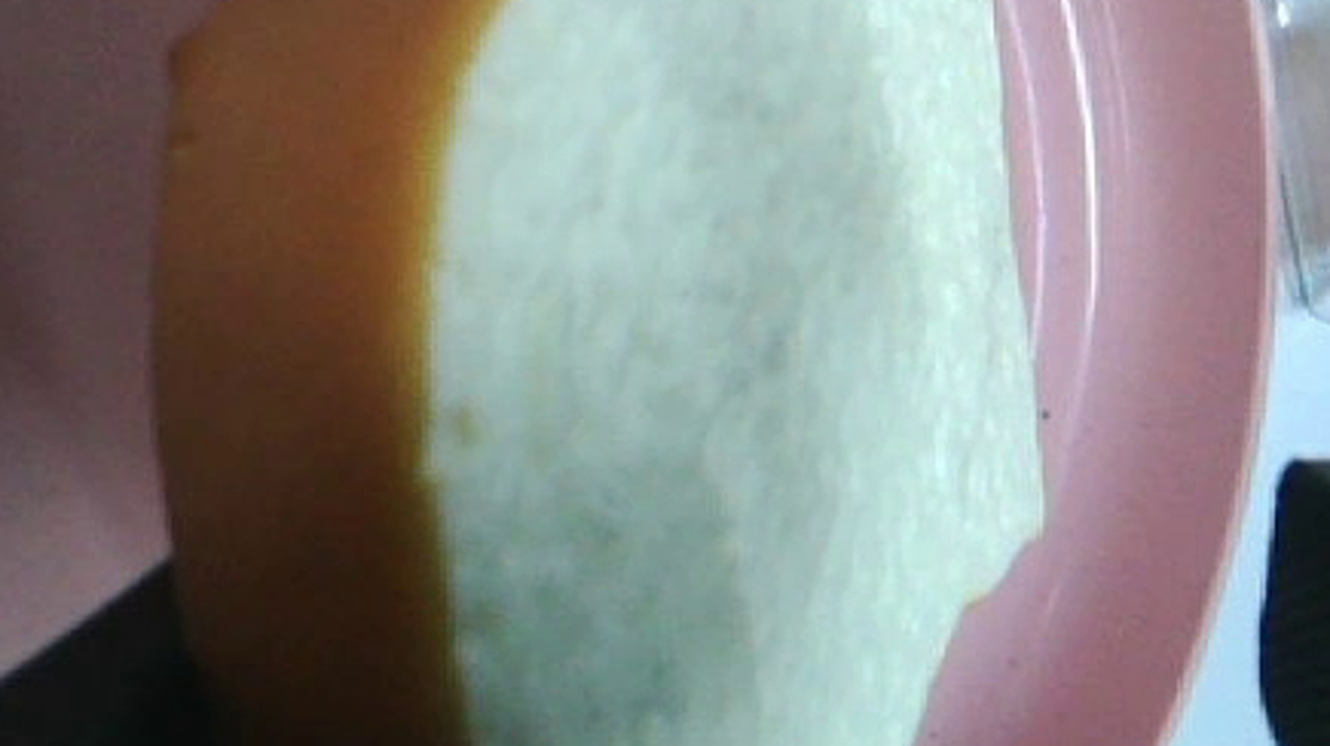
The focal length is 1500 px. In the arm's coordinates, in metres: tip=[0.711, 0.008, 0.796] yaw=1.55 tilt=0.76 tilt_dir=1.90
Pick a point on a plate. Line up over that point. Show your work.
Plate: at (1126, 126)
Going straight down, the gripper lands at: (424, 414)
Gap right in the picture ≈ 0.114 m
Gap up in the picture ≈ 0.027 m
Picture right, in the arm's axes = (cos(yaw), sin(yaw)) = (cos(1.55), sin(1.55)) = (0.021, 1.000)
Picture up, in the arm's axes = (-sin(yaw), cos(yaw)) = (-1.000, 0.021)
Move = gap right * picture right + gap up * picture up = 0.114 * (0.021, 1.000) + 0.027 * (-1.000, 0.021) = (-0.025, 0.115) m
Target = tip + move = (0.711, 0.008) + (-0.025, 0.115) = (0.686, 0.123) m
Length of the move = sqrt((-0.025)^2 + 0.115^2) = 0.118 m
Lined up to begin with (within 0.02 m)? 0.118 >= 0.02, so no
